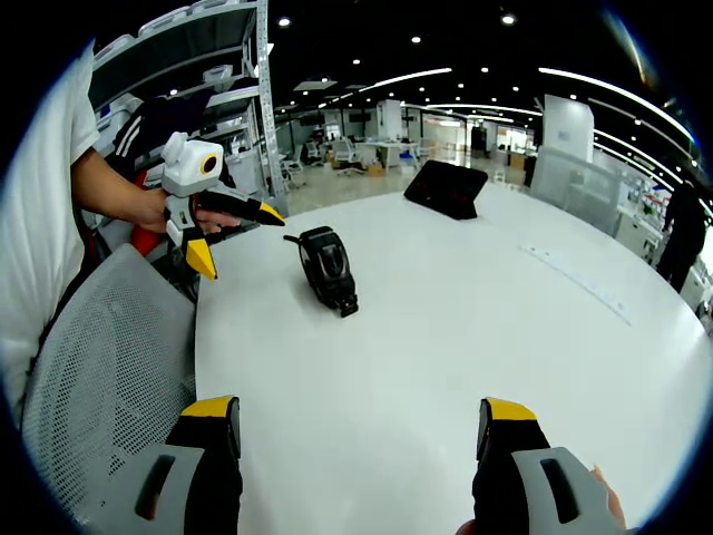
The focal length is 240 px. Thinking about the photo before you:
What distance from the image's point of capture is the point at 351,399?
0.19 meters

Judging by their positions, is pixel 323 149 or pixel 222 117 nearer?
pixel 222 117

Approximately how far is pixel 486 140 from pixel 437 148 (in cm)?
139.5

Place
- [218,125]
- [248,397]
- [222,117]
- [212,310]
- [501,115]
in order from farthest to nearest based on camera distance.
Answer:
[501,115] → [218,125] → [222,117] → [212,310] → [248,397]

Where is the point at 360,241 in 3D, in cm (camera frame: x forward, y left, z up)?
(42.8, 0.0, 7.7)

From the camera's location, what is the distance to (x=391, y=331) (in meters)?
0.25

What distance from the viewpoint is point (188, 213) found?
210 millimetres

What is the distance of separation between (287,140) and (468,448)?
6.14 metres

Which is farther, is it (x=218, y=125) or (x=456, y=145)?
(x=456, y=145)

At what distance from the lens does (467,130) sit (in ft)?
15.11

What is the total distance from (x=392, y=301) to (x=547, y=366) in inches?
8.03

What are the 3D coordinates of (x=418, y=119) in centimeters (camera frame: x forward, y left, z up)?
(472.8, -143.8, 407.4)

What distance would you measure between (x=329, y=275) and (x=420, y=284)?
0.12m

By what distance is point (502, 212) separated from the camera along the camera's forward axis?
0.54 metres

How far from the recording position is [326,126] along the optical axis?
16.007 ft

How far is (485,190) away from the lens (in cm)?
72.8

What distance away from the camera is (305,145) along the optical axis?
4.82 meters

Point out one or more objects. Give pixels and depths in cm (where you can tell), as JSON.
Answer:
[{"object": "tape measure", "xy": [330, 268], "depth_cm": 26.8}, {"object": "grey mesh chair", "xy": [100, 369]}]
